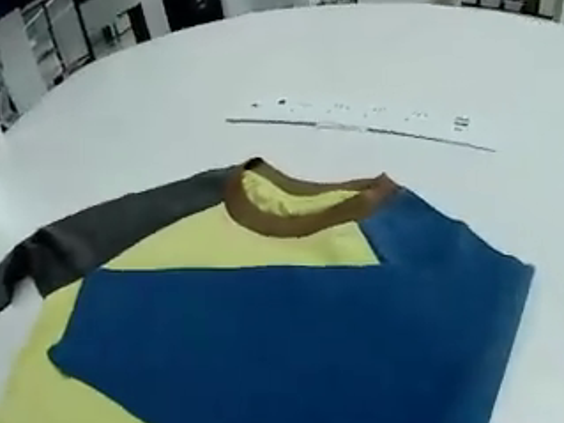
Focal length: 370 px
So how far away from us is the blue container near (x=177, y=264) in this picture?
no blue container in view
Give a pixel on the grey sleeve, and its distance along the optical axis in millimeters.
(x=80, y=241), 329 mm
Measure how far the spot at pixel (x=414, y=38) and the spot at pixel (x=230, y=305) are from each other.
496 mm
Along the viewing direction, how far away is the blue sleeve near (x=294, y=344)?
181 mm
